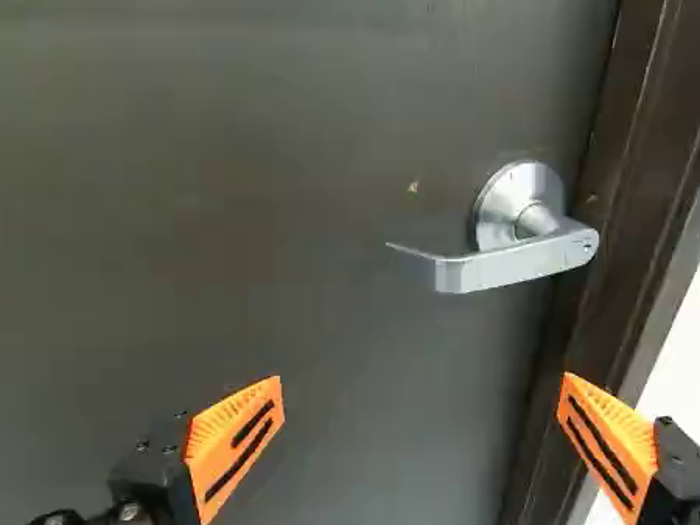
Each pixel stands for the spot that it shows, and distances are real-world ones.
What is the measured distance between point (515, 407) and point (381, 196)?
0.304 m

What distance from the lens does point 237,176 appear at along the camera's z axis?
0.229m

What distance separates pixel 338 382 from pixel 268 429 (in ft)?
0.421

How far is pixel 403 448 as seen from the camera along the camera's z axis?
14.08 inches

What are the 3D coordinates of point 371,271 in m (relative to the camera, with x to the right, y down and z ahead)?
(0.016, 0.007, 0.272)

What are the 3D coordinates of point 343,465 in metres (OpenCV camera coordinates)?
(-0.007, 0.193, 0.340)

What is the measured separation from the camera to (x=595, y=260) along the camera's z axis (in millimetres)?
290

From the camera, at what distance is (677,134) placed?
22.2 cm

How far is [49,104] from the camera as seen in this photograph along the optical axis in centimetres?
20.1

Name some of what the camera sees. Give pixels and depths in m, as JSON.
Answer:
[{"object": "silver lever handle", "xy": [500, 269], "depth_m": 0.212}]

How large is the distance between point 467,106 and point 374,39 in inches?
2.81

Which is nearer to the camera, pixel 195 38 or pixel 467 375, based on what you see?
pixel 195 38

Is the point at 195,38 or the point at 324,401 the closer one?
the point at 195,38

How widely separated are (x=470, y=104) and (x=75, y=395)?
1.028 feet

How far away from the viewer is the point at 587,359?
31.3 centimetres

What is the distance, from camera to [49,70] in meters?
0.195

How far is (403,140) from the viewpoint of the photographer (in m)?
0.245
